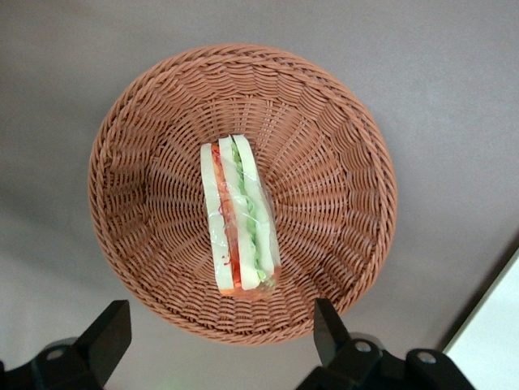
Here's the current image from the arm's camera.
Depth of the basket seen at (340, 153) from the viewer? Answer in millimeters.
About 309 mm.
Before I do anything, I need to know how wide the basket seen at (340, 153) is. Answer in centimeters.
About 28.7 cm.
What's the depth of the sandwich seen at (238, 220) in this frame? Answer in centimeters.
About 25.1 cm.
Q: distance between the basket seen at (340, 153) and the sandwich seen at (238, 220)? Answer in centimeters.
About 12.8 cm.
